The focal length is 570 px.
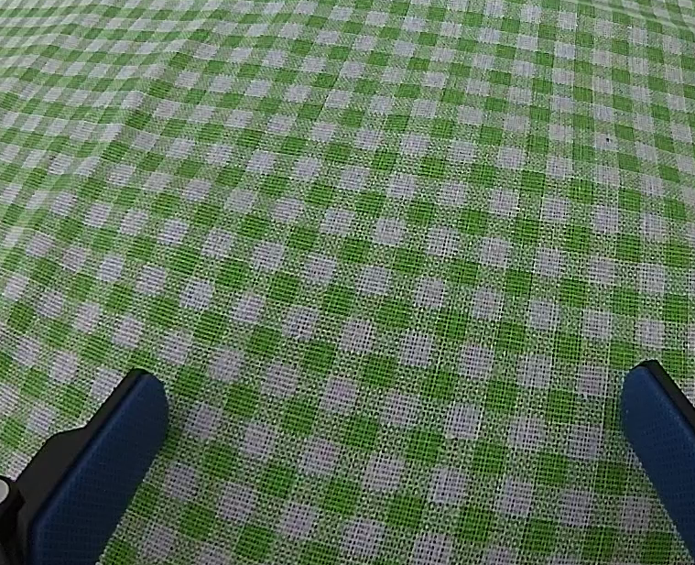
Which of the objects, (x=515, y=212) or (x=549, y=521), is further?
(x=515, y=212)

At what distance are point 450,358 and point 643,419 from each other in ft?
0.147

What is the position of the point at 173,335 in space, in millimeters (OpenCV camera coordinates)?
(-42, 13, 132)

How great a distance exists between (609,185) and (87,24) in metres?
0.211

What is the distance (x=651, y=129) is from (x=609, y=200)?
0.036 metres

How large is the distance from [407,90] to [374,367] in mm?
90

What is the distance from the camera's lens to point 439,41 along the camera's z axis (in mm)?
178

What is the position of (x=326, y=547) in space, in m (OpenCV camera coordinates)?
(-0.005, 0.054, 0.106)

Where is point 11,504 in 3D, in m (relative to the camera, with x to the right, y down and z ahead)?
(-0.050, 0.034, 0.068)

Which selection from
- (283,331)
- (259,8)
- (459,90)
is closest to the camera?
(283,331)

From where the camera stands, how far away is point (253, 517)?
0.111 m

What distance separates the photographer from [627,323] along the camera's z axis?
0.405 ft

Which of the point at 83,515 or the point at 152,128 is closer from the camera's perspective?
the point at 83,515

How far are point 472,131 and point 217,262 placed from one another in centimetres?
8.1

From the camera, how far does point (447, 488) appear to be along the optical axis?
0.362 ft

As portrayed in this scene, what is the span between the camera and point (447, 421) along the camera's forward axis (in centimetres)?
11.8

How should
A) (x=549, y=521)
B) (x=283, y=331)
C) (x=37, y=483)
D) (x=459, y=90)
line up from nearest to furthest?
(x=37, y=483), (x=549, y=521), (x=283, y=331), (x=459, y=90)

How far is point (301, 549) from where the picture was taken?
10.6cm

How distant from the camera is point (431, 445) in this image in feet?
0.378

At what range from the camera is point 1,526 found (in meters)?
0.064

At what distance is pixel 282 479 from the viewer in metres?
0.114

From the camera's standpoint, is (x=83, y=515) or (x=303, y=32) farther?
(x=303, y=32)

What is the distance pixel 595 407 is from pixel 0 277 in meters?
0.162
